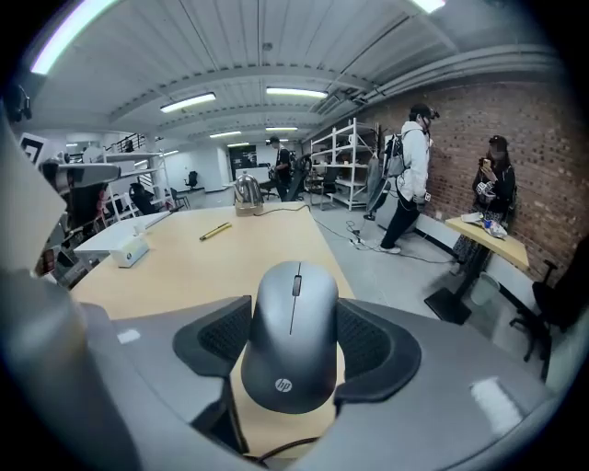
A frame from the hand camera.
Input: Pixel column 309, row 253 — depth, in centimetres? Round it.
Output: Roughly 41 cm.
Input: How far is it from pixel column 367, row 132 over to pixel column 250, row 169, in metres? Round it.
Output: The distance is about 2.74 m.
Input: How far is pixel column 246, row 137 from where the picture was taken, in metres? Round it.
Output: It's roughly 4.97 m from the lens.
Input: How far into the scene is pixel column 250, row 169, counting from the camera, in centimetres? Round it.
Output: Around 243 cm.
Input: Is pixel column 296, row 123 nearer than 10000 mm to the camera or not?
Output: Yes.
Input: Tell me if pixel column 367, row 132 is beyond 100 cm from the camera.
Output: Yes.
